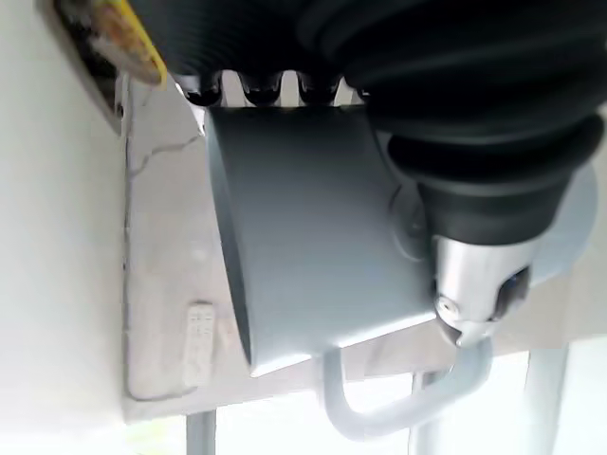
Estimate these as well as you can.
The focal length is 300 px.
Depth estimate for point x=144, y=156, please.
67 centimeters.
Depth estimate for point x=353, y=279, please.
9 centimeters.
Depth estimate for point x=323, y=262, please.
9 centimeters.
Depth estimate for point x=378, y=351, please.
87 centimeters.
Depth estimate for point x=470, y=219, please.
7 centimeters.
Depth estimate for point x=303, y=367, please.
85 centimeters.
